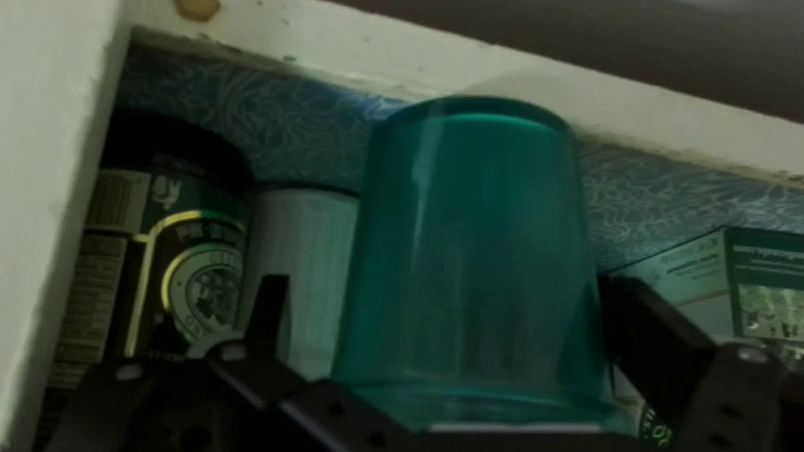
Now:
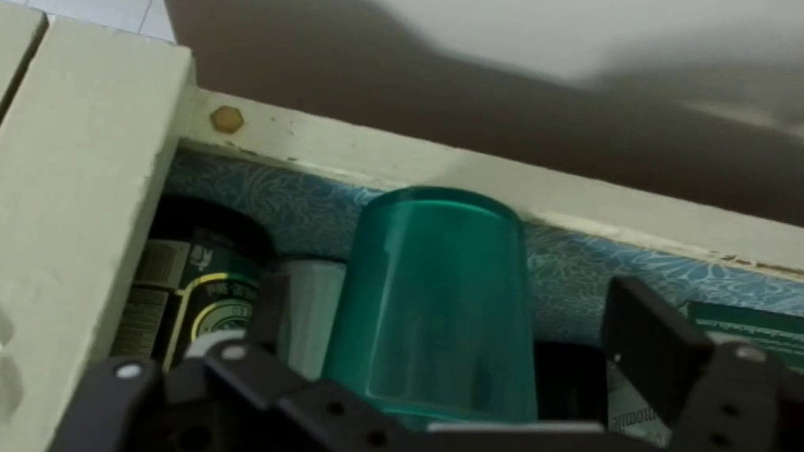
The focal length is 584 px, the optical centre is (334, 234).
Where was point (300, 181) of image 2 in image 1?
[297, 88]
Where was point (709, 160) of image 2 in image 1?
[730, 65]
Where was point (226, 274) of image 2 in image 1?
[199, 213]
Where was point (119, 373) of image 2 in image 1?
on the gripper
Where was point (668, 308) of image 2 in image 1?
on the gripper
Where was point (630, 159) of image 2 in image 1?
[643, 65]
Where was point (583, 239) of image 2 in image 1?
[636, 159]
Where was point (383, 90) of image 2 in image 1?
out of view
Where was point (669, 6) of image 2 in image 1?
out of view
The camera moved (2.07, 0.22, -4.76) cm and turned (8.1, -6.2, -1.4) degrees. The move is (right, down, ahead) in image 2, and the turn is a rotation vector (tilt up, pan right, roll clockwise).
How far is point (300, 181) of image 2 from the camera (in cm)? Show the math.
In image 1: (297, 88)
Lens distortion: small
Without the rotation = (297, 88) rotated by (-8.1, 6.2, 1.4) degrees = (363, 173)
Disparity in x = 363 - 300 = 63 px
Pixels from centre = 363 - 334 = 29 px
Depth = (focal length × move right - pixels from centre × move ahead) / disparity = (584 × 2.07 - 29 × (-4.76)) / 63 = (1208.88 - (-138.04)) / 63 = 1346.92 / 63 = 21.4 cm
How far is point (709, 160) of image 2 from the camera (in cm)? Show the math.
In image 1: (730, 65)
Lens distortion: small
Without the rotation = (730, 65) rotated by (-8.1, 6.2, 1.4) degrees = (819, 152)
Disparity in x = 819 - 709 = 110 px
Pixels from centre = 819 - 334 = 485 px
Depth = (focal length × move right - pixels from centre × move ahead) / disparity = (584 × 2.07 - 485 × (-4.76)) / 110 = (1208.88 - (-2308.6)) / 110 = 3517.48 / 110 = 32.0 cm
